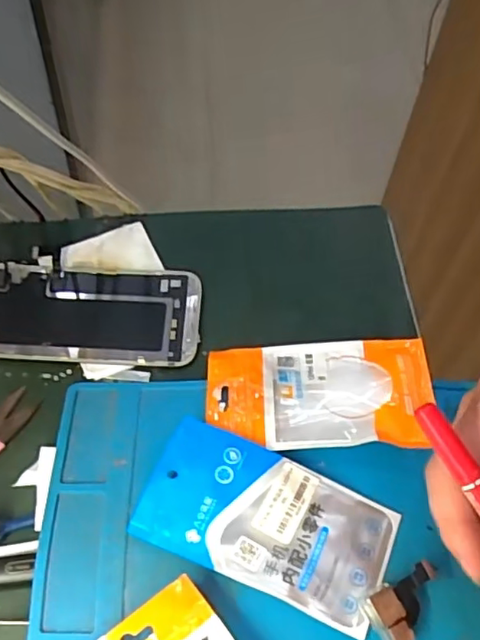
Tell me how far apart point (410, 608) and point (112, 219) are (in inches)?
11.92

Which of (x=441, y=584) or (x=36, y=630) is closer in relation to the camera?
(x=36, y=630)

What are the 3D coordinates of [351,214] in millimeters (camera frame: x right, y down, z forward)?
(76, -64, 437)

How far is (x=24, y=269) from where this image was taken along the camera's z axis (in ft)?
1.276

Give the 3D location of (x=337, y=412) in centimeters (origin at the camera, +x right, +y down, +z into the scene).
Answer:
(5.2, 5.3, 31.3)

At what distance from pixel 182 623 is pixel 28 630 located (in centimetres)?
7.5

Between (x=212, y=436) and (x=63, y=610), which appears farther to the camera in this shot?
(x=212, y=436)

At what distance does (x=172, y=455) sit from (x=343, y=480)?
91mm

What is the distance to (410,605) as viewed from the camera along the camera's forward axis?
0.842 ft

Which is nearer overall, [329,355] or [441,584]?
[441,584]

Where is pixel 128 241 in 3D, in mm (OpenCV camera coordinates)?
(-74, -44, 407)

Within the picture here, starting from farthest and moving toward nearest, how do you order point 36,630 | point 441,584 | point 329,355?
point 329,355 > point 441,584 > point 36,630

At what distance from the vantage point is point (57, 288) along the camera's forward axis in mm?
381

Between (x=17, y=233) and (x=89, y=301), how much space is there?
0.267ft

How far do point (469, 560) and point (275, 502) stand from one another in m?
0.095

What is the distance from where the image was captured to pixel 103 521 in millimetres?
277

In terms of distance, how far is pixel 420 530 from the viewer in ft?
0.945

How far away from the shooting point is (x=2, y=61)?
101.5cm

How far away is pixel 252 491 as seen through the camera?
0.281 metres

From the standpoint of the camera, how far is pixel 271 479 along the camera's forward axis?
11.29 inches

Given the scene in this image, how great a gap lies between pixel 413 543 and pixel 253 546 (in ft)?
0.278

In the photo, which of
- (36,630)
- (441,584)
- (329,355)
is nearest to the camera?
(36,630)

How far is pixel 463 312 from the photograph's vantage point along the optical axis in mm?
960
